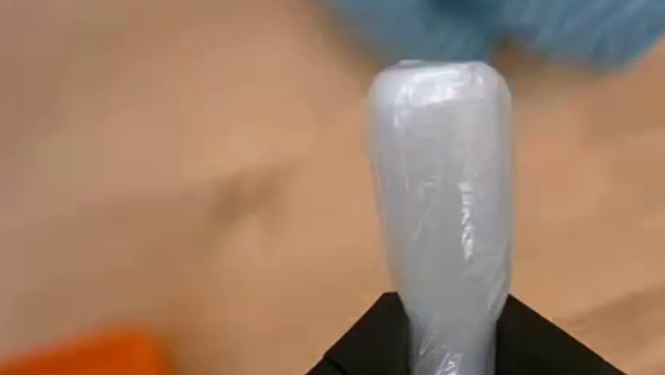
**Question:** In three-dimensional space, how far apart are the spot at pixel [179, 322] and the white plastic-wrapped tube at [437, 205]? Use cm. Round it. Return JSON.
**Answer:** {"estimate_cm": 26}

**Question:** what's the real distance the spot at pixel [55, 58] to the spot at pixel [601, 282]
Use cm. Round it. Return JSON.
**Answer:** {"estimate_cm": 36}

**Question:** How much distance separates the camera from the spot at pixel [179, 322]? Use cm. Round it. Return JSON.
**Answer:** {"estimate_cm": 31}

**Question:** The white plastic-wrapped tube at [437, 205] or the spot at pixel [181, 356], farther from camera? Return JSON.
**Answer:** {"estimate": "spot at pixel [181, 356]"}

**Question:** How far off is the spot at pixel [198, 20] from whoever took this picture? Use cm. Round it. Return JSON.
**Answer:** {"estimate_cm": 33}

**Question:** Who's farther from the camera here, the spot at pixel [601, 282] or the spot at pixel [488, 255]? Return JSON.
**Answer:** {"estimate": "spot at pixel [601, 282]"}

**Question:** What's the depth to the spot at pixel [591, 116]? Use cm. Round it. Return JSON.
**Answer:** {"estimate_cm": 33}

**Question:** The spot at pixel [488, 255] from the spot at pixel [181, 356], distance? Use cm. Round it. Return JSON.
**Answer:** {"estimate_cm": 26}

